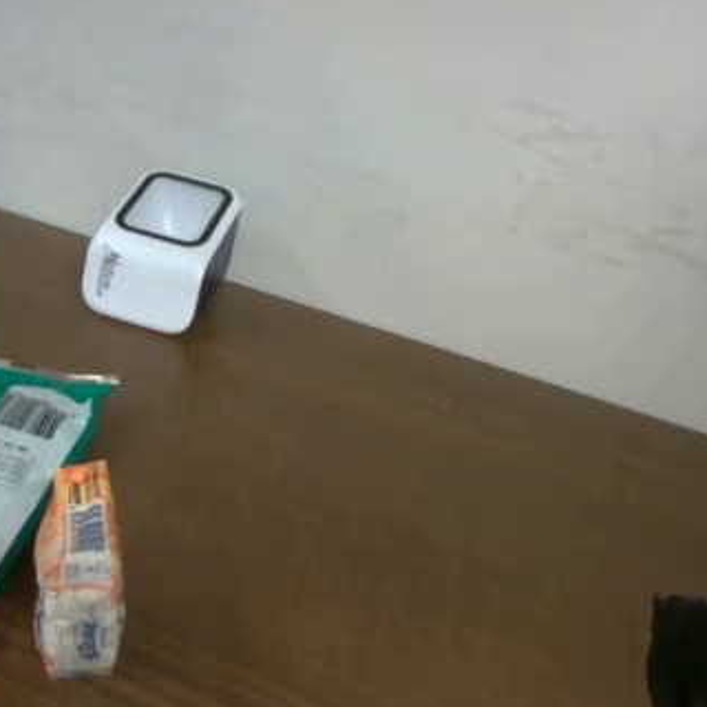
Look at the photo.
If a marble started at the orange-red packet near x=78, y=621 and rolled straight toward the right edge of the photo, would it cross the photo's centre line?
Yes
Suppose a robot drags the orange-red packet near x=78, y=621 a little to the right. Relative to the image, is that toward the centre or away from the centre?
Toward the centre
